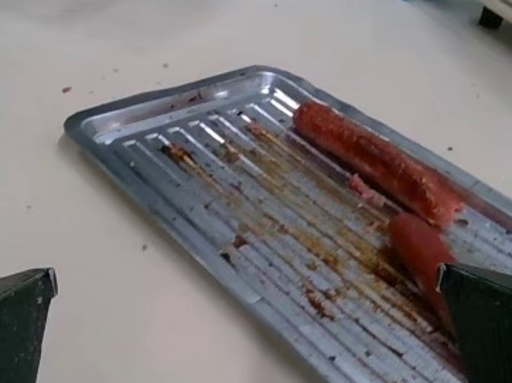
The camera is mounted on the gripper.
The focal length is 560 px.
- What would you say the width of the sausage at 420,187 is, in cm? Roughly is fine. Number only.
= 2
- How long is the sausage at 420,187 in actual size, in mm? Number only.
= 91
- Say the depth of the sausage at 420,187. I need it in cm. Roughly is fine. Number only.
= 24
